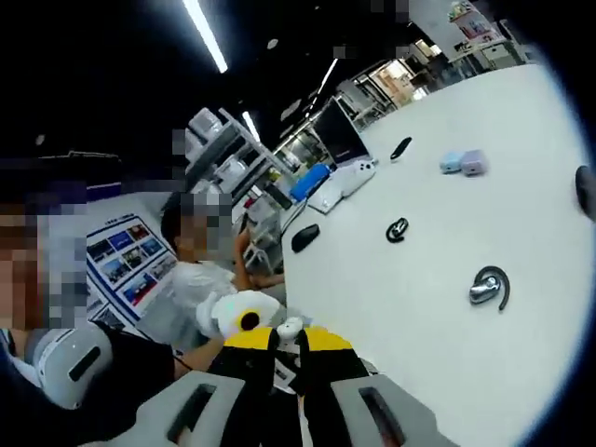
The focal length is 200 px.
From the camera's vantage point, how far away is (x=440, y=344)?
11.0cm

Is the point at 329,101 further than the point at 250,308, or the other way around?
the point at 329,101

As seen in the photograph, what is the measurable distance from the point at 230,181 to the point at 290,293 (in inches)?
73.68

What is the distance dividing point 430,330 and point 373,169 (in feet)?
1.588

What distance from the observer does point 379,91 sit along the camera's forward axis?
431.6cm

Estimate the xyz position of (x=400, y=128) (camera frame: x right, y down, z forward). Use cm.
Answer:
(45.5, -44.3, 63.3)

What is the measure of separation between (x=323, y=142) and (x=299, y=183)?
1.180 feet

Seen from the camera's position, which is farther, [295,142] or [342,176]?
[295,142]

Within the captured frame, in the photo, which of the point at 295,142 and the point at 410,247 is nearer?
the point at 410,247

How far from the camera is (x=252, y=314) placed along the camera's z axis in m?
0.193

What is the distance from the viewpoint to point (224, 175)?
1973 mm

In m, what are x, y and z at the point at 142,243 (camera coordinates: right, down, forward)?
(-1.455, 0.075, 1.540)

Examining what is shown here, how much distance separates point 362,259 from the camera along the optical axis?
296 mm

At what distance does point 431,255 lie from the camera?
18.8 centimetres

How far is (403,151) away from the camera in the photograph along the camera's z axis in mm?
437

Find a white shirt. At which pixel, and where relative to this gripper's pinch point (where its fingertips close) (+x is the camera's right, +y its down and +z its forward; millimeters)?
(190, 293), offset (-460, 204, 645)

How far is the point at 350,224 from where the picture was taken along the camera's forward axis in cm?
41.8

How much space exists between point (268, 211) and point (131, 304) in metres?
1.701
